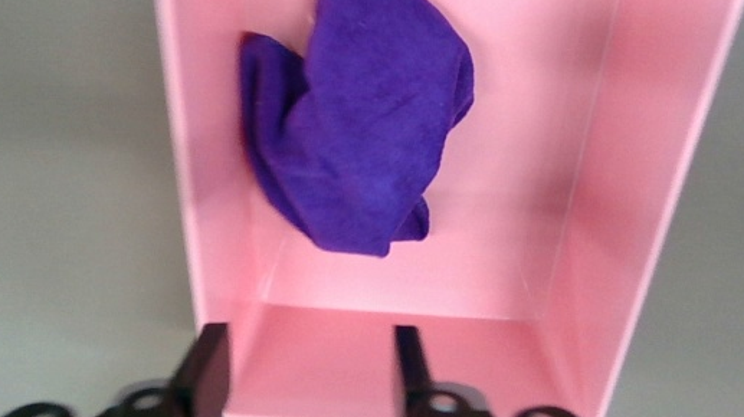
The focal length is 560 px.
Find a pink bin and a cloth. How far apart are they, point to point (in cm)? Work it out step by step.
Pink bin: at (692, 95), depth ≈ 25.4 cm
Cloth: at (363, 122), depth ≈ 29.9 cm
Gap across the image ≈ 15.1 cm
Depth gap = 29.9 − 25.4 = 4.5 cm
Straight-line distance = √(gap across the image² + depth gap²) = √(15.1² + 4.5²) = 15.8 cm
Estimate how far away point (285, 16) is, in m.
0.336
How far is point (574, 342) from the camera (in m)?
0.370
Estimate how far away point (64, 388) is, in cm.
49.2
